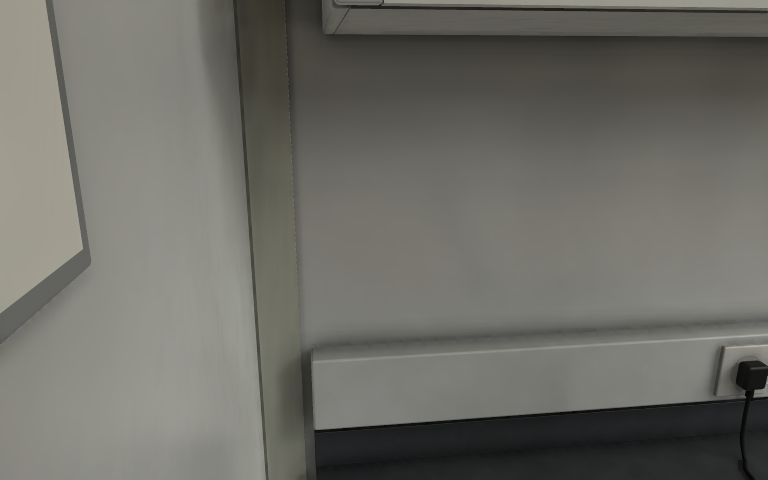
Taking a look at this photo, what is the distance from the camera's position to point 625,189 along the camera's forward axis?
32.56 inches

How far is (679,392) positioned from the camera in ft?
2.890

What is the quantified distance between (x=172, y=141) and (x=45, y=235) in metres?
0.195

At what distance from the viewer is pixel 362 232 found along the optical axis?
31.36 inches

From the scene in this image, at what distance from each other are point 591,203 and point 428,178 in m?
0.241

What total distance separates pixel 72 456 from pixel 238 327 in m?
0.409

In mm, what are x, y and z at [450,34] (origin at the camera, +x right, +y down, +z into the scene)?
(84, -259, 730)

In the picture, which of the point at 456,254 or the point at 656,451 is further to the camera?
the point at 656,451

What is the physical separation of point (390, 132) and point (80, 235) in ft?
1.993

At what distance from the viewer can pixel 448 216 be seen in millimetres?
805

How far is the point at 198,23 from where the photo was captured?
17.19 inches

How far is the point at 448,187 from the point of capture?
79.4cm

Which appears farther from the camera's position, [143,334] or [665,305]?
[665,305]

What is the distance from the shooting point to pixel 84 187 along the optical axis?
20.8 cm

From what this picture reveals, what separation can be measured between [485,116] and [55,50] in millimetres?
656

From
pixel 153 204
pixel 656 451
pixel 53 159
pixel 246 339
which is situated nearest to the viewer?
pixel 53 159

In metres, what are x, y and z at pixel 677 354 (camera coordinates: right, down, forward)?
(0.437, 0.170, 0.862)

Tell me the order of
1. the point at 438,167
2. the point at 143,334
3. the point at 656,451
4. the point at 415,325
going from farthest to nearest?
the point at 656,451 → the point at 415,325 → the point at 438,167 → the point at 143,334

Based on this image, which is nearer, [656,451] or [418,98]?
[418,98]

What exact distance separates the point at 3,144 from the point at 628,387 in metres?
0.894

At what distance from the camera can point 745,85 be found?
806mm

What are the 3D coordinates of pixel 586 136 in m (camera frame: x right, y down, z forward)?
(0.279, -0.143, 0.798)

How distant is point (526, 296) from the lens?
0.854m
